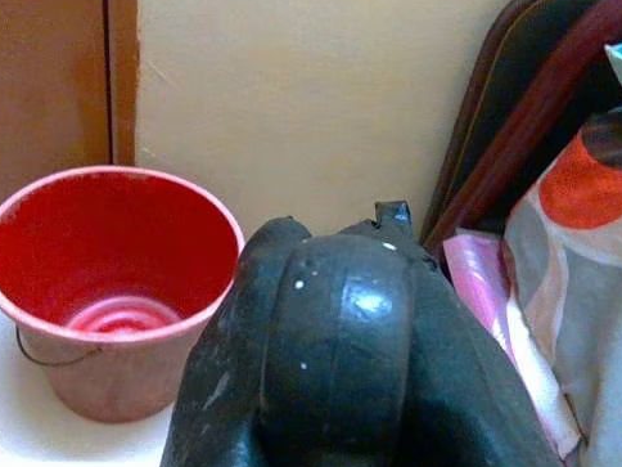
Pick the nearer of the spot at pixel <167, 125> and the spot at pixel <589, 108>. Answer in a sentence.
Of the spot at pixel <167, 125> and the spot at pixel <589, 108>, the one in front from the camera's view is the spot at pixel <589, 108>.

At what distance from the camera does the spot at pixel <224, 354> appear? Answer in a sentence.
The camera's distance to the spot at pixel <224, 354> comes out to 64 mm.

Which object, the spot at pixel <545, 166> or the spot at pixel <598, 188>, has more distance to the camera? Answer in a sentence.
As for the spot at pixel <545, 166> and the spot at pixel <598, 188>, the farther away is the spot at pixel <545, 166>.

How far is the spot at pixel <589, 108> to the spot at pixel <167, 125>? Answer in a sentence.
Between the spot at pixel <589, 108> and the spot at pixel <167, 125>, the distance is 523 mm.

